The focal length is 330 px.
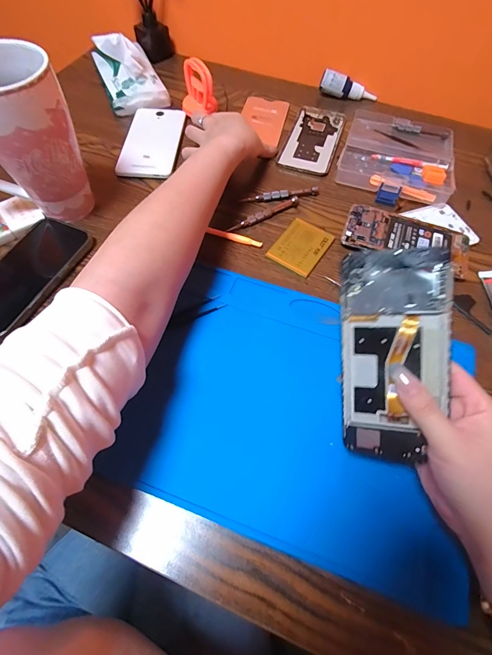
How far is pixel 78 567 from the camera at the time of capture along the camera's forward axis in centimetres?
40.2

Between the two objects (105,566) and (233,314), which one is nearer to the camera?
(233,314)

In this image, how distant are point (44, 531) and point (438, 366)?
257mm

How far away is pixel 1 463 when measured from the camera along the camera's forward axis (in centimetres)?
15.4

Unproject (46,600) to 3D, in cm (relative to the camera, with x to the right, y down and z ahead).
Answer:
(-23.1, 31.6, 38.6)

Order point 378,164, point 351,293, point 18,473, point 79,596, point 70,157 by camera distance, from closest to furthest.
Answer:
point 18,473 → point 351,293 → point 70,157 → point 79,596 → point 378,164

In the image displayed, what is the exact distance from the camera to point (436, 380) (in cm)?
23.2

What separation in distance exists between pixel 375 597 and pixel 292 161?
1.611ft

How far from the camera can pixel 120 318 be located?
22.4 centimetres

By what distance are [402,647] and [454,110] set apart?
2.914 ft

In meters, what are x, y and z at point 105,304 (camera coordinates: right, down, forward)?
(-0.092, -0.015, 0.219)

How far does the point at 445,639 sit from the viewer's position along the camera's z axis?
22.8cm

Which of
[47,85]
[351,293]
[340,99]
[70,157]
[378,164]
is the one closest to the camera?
[351,293]

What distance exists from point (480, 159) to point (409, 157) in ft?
0.353

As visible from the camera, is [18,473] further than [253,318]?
No

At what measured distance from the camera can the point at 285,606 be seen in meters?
0.234

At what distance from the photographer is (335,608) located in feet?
0.776

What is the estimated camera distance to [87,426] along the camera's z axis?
0.195m

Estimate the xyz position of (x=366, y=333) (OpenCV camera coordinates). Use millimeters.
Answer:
(90, 5, 248)

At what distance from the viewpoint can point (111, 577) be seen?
1.294 feet

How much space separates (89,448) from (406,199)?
45.3cm

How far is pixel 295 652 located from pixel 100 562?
10.12 inches

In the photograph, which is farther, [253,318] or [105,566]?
[105,566]
